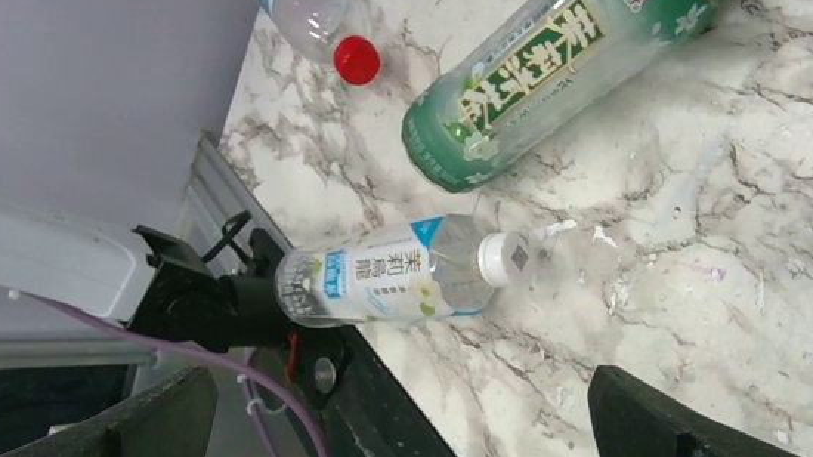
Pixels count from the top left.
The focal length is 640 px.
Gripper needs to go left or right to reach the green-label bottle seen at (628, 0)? Right.
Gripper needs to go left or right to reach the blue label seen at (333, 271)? Left.
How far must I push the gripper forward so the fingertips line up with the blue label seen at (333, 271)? 0.206 m.
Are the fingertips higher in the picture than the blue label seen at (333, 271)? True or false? False.
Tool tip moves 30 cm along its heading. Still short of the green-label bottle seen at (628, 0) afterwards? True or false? False.
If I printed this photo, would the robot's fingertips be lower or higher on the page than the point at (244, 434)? Higher.
